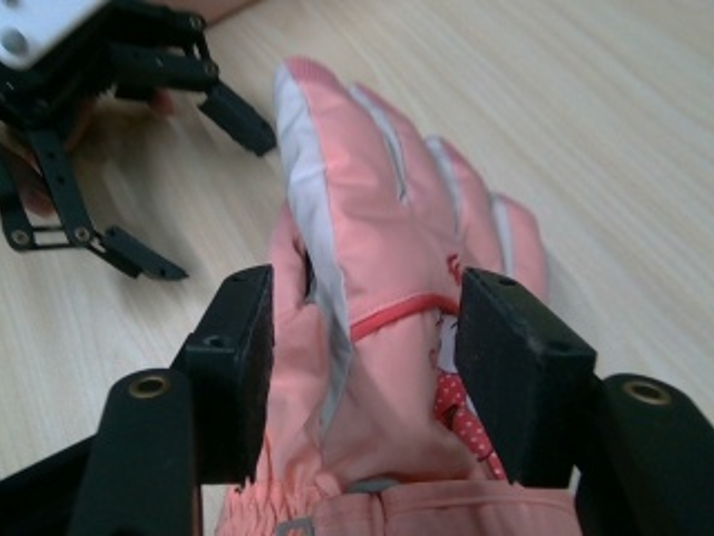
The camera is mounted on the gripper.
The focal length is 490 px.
the spot at 657,226 vs the spot at 407,43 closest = spot at 657,226
est. distance the spot at 407,43 to the spot at 590,45 (inches) = 3.9
the spot at 663,182 depth from viewpoint (inches) = 9.3
depth to the spot at 177,441 (inches) = 2.2
d(the spot at 657,226, the spot at 404,88) (inches) = 5.6
camera range to the spot at 590,45 (inches) = 10.7
which nearer the spot at 681,255 or the spot at 404,88 = spot at 681,255
